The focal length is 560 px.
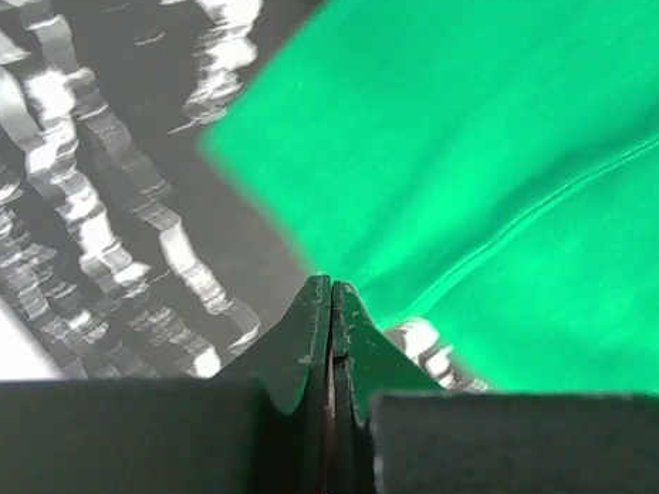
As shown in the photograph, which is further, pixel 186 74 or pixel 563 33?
pixel 186 74

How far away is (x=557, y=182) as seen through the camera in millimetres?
192

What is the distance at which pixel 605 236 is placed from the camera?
196 mm

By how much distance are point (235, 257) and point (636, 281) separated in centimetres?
16.6

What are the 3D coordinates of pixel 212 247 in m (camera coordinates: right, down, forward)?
(-0.054, 0.000, 0.259)

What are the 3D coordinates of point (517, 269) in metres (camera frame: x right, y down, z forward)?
(0.072, 0.008, 0.211)

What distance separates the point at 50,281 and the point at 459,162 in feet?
0.766

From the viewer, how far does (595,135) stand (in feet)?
0.594

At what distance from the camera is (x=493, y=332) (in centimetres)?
22.8

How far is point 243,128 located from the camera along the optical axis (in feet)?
0.726

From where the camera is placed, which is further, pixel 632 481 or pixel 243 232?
pixel 243 232

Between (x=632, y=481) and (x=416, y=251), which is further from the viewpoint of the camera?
(x=416, y=251)

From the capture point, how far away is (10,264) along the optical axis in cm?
31.1

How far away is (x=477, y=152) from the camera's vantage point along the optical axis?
0.640 feet

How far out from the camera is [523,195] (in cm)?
19.7

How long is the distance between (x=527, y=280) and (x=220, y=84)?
0.470 ft

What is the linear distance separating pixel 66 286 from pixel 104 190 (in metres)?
0.072

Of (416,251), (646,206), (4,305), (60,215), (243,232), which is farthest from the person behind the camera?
(4,305)

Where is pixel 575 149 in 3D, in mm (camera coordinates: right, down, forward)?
(84, -33, 185)

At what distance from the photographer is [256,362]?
0.286ft

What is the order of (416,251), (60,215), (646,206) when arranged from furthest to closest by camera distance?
(60,215) > (416,251) > (646,206)

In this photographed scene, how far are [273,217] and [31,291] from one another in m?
0.168

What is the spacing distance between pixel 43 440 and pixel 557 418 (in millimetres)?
33
